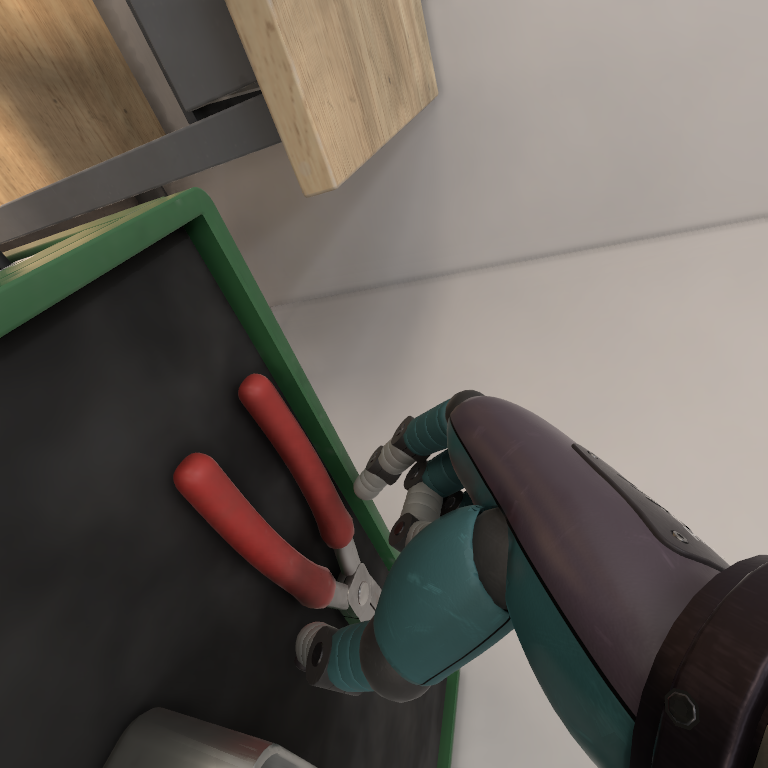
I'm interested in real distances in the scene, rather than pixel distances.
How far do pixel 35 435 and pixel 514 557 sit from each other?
0.113 meters

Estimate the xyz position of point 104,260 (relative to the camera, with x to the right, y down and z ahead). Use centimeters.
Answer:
(-7.3, -3.2, 10.6)

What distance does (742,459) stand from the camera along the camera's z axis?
48.1cm

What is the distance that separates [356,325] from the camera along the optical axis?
3.442 ft

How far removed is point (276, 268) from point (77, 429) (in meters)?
1.216

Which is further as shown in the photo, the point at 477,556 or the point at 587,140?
the point at 587,140

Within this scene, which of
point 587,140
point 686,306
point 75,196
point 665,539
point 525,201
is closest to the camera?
point 665,539

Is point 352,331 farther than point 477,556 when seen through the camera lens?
Yes

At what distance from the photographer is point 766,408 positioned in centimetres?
52.1

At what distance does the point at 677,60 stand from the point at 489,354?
623mm

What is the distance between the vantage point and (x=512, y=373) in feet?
2.369

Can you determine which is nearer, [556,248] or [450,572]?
[450,572]

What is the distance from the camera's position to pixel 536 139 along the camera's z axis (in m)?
0.868

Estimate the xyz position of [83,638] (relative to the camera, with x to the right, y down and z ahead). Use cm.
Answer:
(-7.7, 6.5, 10.4)

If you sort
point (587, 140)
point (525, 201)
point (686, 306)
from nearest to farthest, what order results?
point (686, 306), point (587, 140), point (525, 201)

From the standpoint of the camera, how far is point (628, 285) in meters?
0.820

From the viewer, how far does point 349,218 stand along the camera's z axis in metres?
1.082

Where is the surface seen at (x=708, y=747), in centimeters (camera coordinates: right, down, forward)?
(3.7, 4.2, 4.7)

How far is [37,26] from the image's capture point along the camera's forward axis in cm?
75.6

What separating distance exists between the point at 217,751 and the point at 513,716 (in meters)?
0.372

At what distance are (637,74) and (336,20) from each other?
0.661 metres

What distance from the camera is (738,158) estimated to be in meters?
0.806

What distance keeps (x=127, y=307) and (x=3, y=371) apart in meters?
0.036
